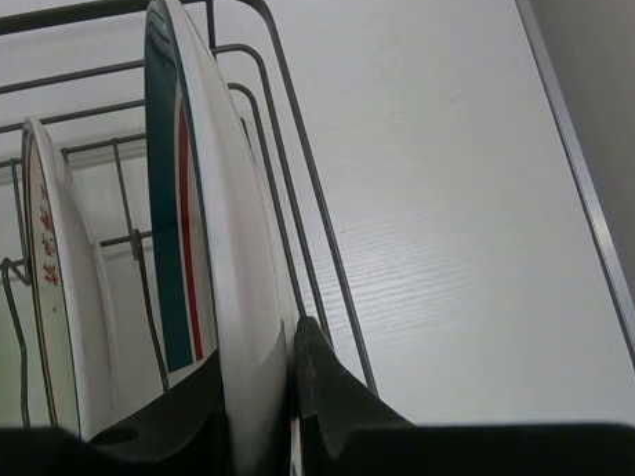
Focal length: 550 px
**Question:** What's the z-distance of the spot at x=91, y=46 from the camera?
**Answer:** 36.0 centimetres

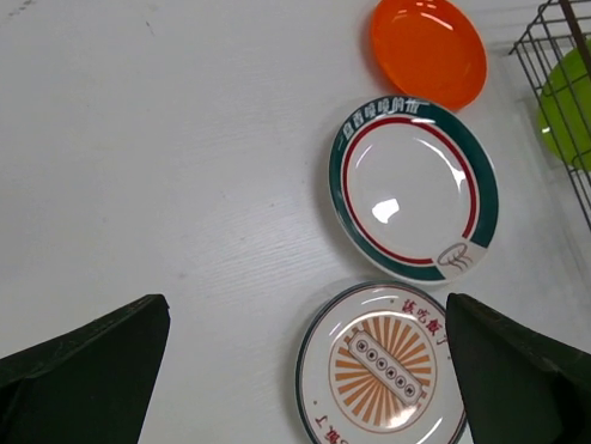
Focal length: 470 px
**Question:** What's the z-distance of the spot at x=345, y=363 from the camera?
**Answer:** 41.2 centimetres

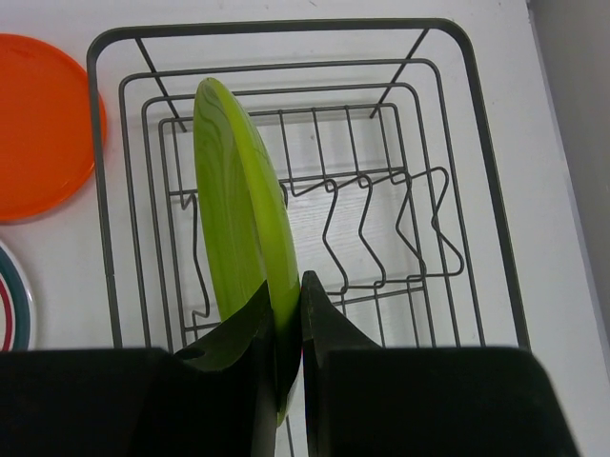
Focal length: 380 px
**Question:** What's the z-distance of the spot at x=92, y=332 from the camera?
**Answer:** 30.2 centimetres

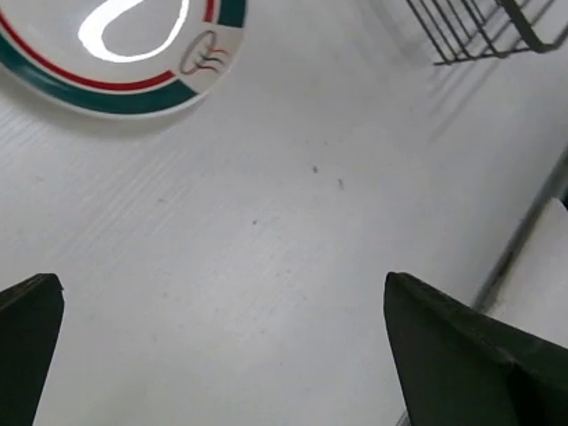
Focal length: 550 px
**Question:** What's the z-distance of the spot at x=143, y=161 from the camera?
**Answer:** 35.8 centimetres

